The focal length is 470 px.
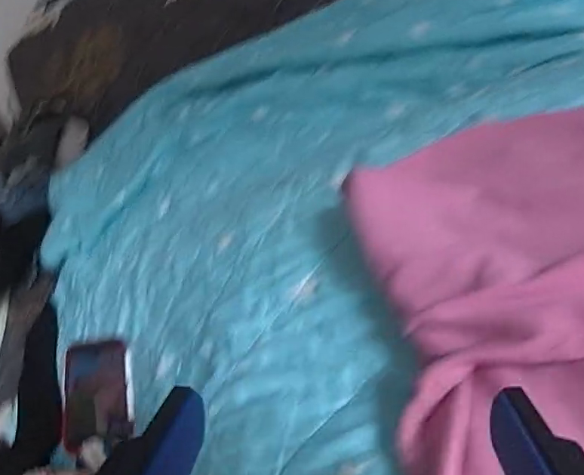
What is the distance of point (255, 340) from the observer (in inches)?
11.40

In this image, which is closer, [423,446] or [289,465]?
[423,446]

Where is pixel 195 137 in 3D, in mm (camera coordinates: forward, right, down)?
(741, -161, -166)

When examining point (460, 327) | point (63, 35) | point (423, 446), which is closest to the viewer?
point (423, 446)

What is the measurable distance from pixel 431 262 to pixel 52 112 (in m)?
1.008

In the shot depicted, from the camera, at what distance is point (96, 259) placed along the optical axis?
73.1 cm

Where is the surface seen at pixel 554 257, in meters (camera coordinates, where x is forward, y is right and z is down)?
(0.194, 0.123, 0.007)

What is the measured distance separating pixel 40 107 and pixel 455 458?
1112 millimetres

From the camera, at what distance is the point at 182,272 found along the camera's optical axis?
464mm

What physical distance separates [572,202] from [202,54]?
78.7 centimetres

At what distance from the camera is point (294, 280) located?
1.005 feet

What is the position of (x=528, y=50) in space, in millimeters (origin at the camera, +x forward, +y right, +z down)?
(457, 265, -224)

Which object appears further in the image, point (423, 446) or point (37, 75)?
point (37, 75)

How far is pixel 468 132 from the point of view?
0.995 ft

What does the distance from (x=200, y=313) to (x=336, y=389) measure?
18.7 cm

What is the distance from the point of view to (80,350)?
1.575 feet

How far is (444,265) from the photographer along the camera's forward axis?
22.5 centimetres

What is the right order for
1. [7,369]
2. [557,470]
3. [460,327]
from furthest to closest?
[7,369] → [460,327] → [557,470]

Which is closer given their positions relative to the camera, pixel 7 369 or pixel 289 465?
pixel 289 465

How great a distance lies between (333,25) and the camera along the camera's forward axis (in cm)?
64.4

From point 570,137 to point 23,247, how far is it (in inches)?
37.04

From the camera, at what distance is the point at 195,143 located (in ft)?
2.412

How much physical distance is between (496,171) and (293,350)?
162mm
